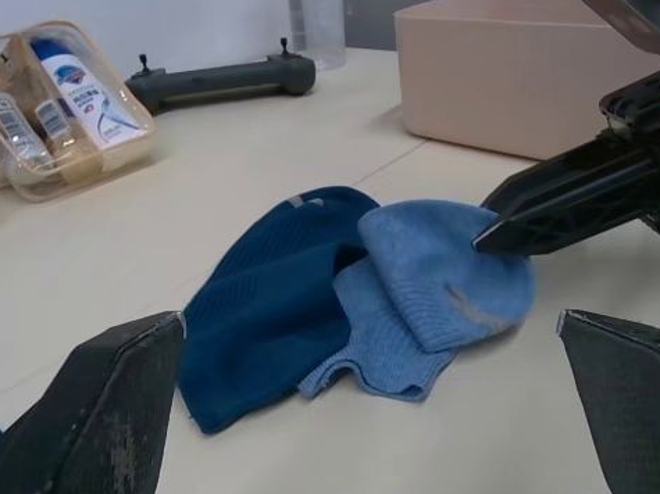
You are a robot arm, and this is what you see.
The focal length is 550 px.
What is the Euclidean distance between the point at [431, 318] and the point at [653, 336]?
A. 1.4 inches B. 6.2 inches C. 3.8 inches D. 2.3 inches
B

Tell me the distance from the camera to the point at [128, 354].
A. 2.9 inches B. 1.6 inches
A

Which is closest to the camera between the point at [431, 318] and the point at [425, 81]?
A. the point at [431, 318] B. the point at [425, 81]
A

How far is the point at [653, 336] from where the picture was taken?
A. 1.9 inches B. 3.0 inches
B

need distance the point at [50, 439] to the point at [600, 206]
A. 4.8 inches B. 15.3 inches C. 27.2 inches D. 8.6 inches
D

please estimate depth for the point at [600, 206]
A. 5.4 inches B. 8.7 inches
B

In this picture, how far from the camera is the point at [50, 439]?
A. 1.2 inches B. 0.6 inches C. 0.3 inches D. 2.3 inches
D

